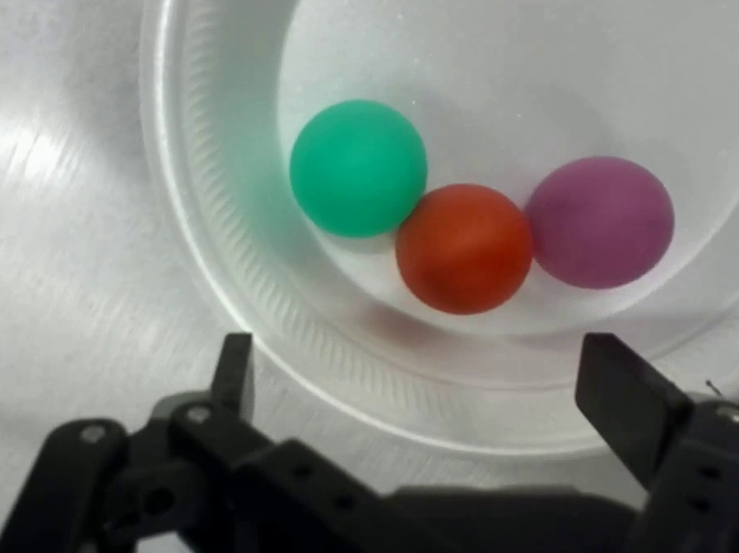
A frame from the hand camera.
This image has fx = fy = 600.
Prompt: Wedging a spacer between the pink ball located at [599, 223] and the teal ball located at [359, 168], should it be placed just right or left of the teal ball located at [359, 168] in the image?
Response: Right.

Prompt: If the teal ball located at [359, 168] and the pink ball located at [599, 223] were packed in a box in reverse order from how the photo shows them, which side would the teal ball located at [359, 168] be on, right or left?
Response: Right.

